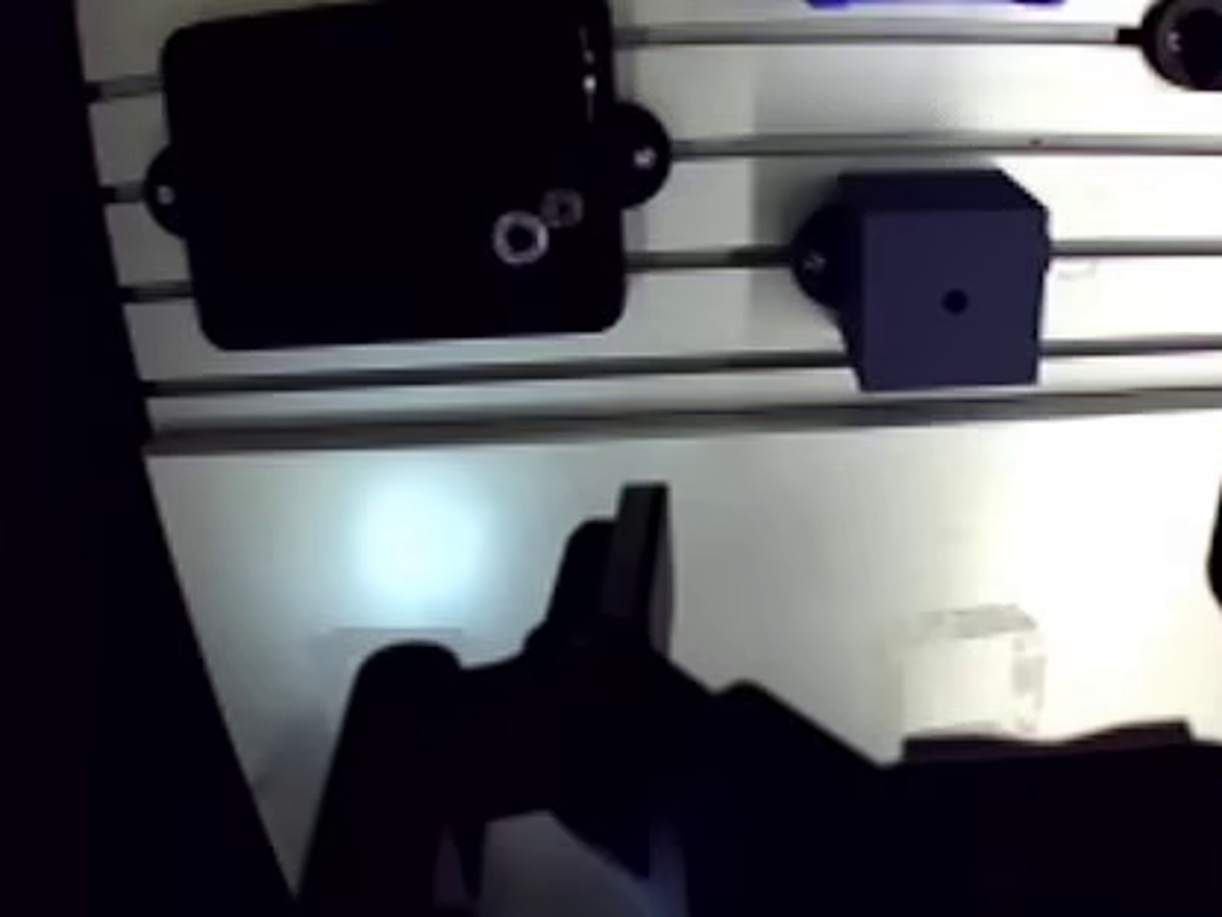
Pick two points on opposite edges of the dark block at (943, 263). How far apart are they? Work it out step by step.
True span: about 8.7 cm
Edges: (941, 174), (948, 386)
Span in pixels = sqrt((948 - 941)^2 + (386 - 174)^2) = 212 px
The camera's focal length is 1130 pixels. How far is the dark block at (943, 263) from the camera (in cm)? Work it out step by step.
Depth = focal length * true span / span in pixels = 1130 * 8.7 / 212 = 46.4 cm
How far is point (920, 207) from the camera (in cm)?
43.2
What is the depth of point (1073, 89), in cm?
47.9
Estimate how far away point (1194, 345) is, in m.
0.536
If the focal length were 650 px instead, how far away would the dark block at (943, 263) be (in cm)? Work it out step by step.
Depth = focal length * true span / span in pixels = 650 * 8.7 / 212 = 26.7 cm
